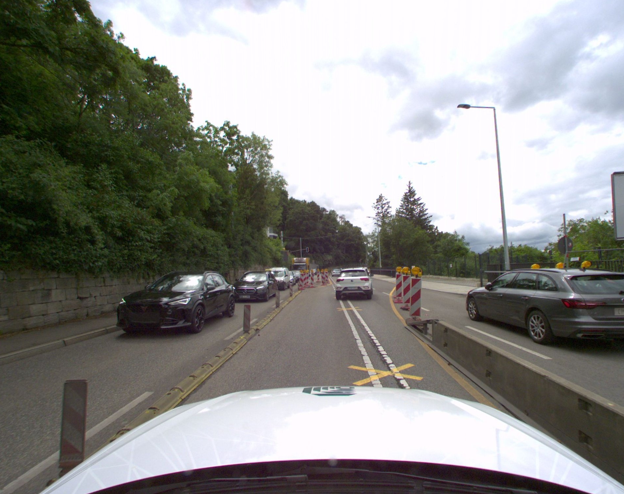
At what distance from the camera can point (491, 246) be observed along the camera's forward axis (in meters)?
32.2

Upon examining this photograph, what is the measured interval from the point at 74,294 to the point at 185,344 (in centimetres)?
475

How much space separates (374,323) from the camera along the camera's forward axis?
882cm

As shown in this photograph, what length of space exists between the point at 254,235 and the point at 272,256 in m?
15.3

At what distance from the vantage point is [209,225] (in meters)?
22.1

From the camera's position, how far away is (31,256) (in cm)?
783

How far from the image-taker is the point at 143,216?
1200 cm

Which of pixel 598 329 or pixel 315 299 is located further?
pixel 315 299

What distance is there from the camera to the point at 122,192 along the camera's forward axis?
1285 cm

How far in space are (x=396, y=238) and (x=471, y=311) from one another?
35.7 m

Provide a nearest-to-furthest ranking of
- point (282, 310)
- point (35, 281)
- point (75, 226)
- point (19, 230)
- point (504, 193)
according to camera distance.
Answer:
point (19, 230), point (35, 281), point (75, 226), point (282, 310), point (504, 193)

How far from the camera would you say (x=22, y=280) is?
7682 mm

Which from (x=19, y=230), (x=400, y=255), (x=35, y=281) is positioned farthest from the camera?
(x=400, y=255)

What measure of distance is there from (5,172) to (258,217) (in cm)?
2710

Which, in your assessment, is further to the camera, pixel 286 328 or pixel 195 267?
pixel 195 267

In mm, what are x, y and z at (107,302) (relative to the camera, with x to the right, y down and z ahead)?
(-6585, 1811, 10513)

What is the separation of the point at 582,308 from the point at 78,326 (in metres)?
10.9

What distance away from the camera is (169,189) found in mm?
13303

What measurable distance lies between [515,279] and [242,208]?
84.4 feet

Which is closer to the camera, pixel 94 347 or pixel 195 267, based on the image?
pixel 94 347

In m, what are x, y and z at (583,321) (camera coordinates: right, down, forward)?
(4.56, 1.22, 5.10)

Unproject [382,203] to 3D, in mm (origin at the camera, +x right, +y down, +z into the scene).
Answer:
(15339, -8987, 68431)

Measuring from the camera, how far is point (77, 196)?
8650 mm
